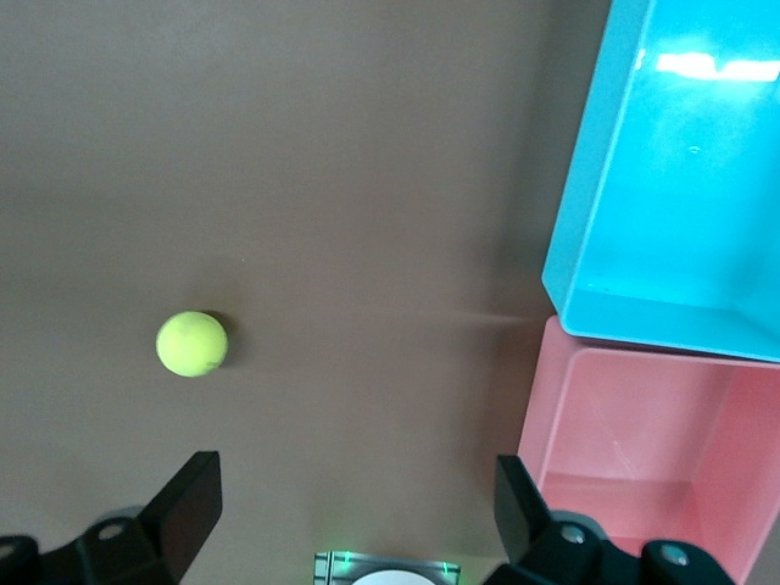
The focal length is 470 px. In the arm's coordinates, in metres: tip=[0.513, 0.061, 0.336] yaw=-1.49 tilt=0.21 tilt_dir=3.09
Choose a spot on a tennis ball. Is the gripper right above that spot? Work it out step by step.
Tennis ball: pixel (190, 340)
Going straight down, the gripper lands at: (387, 249)
Offset right in the image ~ -0.193 m
Offset up in the image ~ -0.081 m
Image right, in the arm's axes = (cos(yaw), sin(yaw)) = (cos(-1.49), sin(-1.49)) = (0.081, -0.997)
Image up, in the arm's axes = (-sin(yaw), cos(yaw)) = (0.997, 0.081)
Move = offset right * image right + offset up * image up = -0.193 * (0.081, -0.997) + (-0.081) * (0.997, 0.081) = (-0.096, 0.186) m
Goal = tip + move = (0.513, 0.061) + (-0.096, 0.186) = (0.417, 0.247) m
Distance to move = sqrt((-0.096)**2 + 0.186**2) = 0.209 m
Lined up (within 0.02 m)? 0.209 >= 0.02, so no
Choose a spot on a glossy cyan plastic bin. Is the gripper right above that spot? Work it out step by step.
Glossy cyan plastic bin: pixel (664, 252)
Going straight down, the gripper lands at: (387, 249)
Offset right in the image ~ 0.283 m
Offset up in the image ~ -0.005 m
Image right, in the arm's axes = (cos(yaw), sin(yaw)) = (cos(-1.49), sin(-1.49)) = (0.081, -0.997)
Image up, in the arm's axes = (-sin(yaw), cos(yaw)) = (0.997, 0.081)
Move = offset right * image right + offset up * image up = 0.283 * (0.081, -0.997) + (-0.005) * (0.997, 0.081) = (0.018, -0.283) m
Goal = tip + move = (0.513, 0.061) + (0.018, -0.283) = (0.531, -0.222) m
Distance to move = sqrt(0.018**2 + (-0.283)**2) = 0.284 m
Lined up (within 0.02 m)? 0.284 >= 0.02, so no
